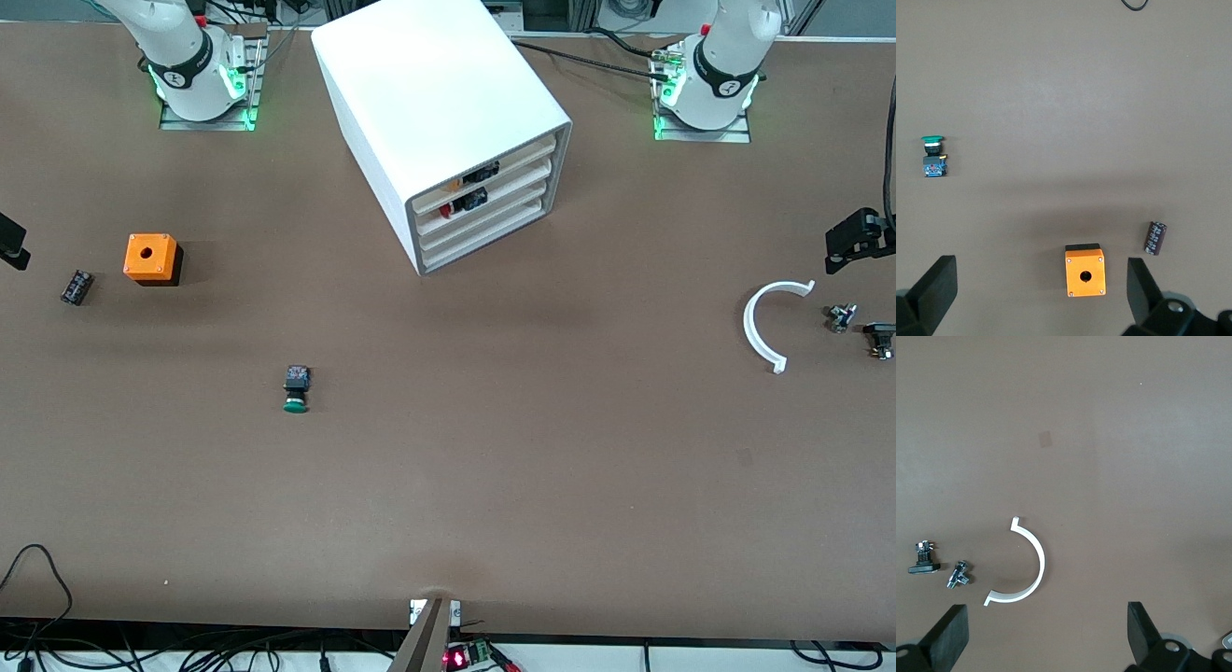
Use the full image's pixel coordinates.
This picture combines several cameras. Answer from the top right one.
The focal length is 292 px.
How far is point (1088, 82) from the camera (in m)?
0.573
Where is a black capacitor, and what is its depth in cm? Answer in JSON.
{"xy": [1156, 238], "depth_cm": 58.3}
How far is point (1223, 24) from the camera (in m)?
0.566
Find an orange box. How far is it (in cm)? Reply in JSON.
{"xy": [1085, 271], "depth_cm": 55.6}
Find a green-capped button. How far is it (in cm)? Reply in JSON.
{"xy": [934, 156], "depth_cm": 55.6}
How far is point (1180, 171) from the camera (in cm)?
59.1
